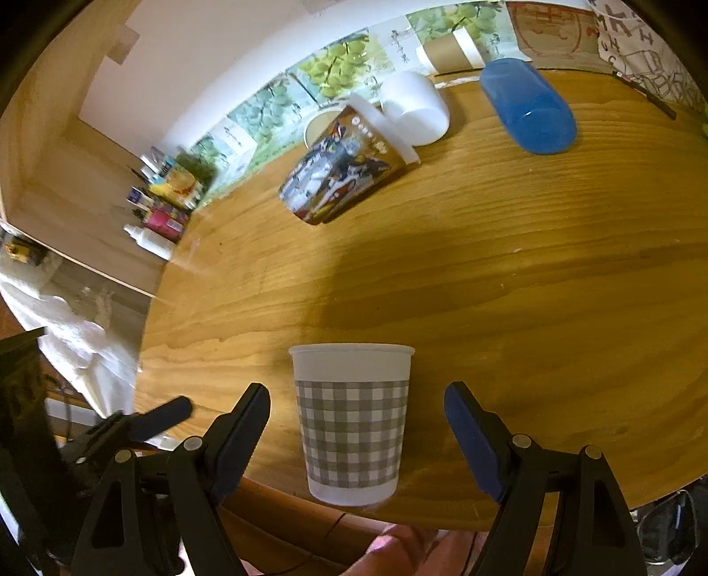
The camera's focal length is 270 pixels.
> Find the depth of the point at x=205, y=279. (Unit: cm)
Maybe 35.3 centimetres.
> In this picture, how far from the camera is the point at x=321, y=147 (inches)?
Roughly 7.5 inches from the viewpoint.
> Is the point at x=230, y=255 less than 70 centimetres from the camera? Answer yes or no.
Yes.
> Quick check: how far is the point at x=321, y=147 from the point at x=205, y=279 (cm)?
Looks like 26.5 centimetres.
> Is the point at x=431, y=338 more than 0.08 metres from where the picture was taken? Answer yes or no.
Yes.
